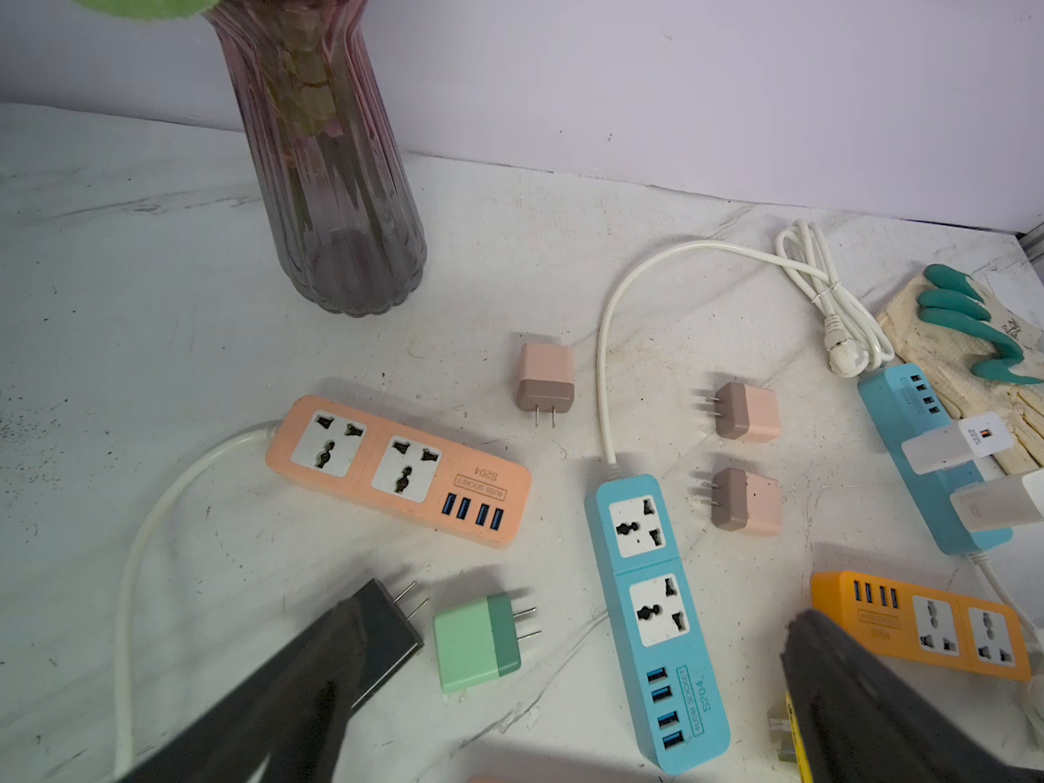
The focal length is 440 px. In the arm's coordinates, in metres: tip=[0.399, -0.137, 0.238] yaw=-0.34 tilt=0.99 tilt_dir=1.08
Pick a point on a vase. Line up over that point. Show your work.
Vase: pixel (338, 205)
Spot straight below the gripper: (506, 641)
Offset right in the image ≈ -0.126 m
Offset up in the image ≈ 0.219 m
Image right, in the arm's axes = (cos(yaw), sin(yaw)) = (cos(-0.34), sin(-0.34)) = (0.943, -0.333)
Image up, in the arm's axes = (-sin(yaw), cos(yaw)) = (0.333, 0.943)
Move = offset right × image right + offset up × image up = -0.126 × (0.943, -0.333) + 0.219 × (0.333, 0.943) = (-0.046, 0.248) m
Goal = tip + move = (0.399, -0.137) + (-0.046, 0.248) = (0.353, 0.111) m
Distance to move = √((-0.046)² + 0.248²) = 0.252 m
Lined up before the move (within 0.02 m)? 0.252 ≥ 0.02, so no
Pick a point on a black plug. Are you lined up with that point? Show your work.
Black plug: pixel (384, 629)
Spot straight below the gripper: (506, 641)
Offset right in the image ≈ -0.069 m
Offset up in the image ≈ 0.005 m
Image right, in the arm's axes = (cos(yaw), sin(yaw)) = (cos(-0.34), sin(-0.34)) = (0.943, -0.333)
Image up, in the arm's axes = (-sin(yaw), cos(yaw)) = (0.333, 0.943)
Move = offset right × image right + offset up × image up = -0.069 × (0.943, -0.333) + 0.005 × (0.333, 0.943) = (-0.063, 0.028) m
Goal = tip + move = (0.399, -0.137) + (-0.063, 0.028) = (0.336, -0.109) m
Distance to move = √((-0.063)² + 0.028²) = 0.069 m
Lined up (within 0.02 m)? 0.069 ≥ 0.02, so no
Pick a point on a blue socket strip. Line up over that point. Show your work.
Blue socket strip: pixel (914, 420)
Spot straight below the gripper: (506, 641)
Offset right in the image ≈ 0.352 m
Offset up in the image ≈ 0.165 m
Image right, in the arm's axes = (cos(yaw), sin(yaw)) = (cos(-0.34), sin(-0.34)) = (0.943, -0.333)
Image up, in the arm's axes = (-sin(yaw), cos(yaw)) = (0.333, 0.943)
Move = offset right × image right + offset up × image up = 0.352 × (0.943, -0.333) + 0.165 × (0.333, 0.943) = (0.387, 0.038) m
Goal = tip + move = (0.399, -0.137) + (0.387, 0.038) = (0.786, -0.099) m
Distance to move = √(0.387² + 0.038²) = 0.389 m
Lined up before the move (within 0.02 m)? 0.389 ≥ 0.02, so no
